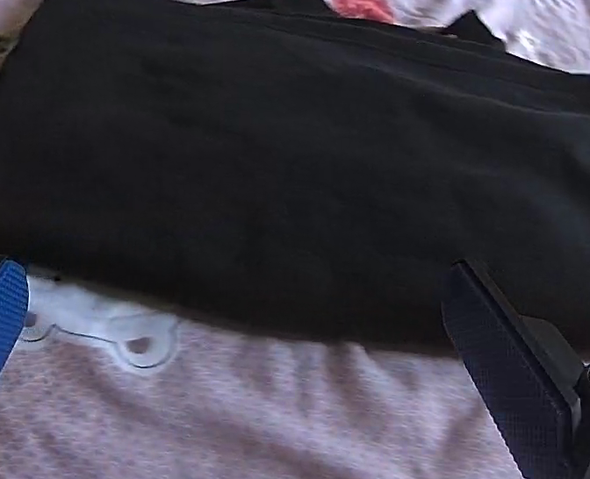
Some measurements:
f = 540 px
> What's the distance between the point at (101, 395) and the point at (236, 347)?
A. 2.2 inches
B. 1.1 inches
A
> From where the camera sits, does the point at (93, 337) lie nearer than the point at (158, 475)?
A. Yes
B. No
B
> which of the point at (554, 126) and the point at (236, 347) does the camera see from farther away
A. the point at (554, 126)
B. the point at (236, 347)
A
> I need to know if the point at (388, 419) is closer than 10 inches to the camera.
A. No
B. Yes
B
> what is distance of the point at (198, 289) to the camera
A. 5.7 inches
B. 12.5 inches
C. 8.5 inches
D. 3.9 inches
C
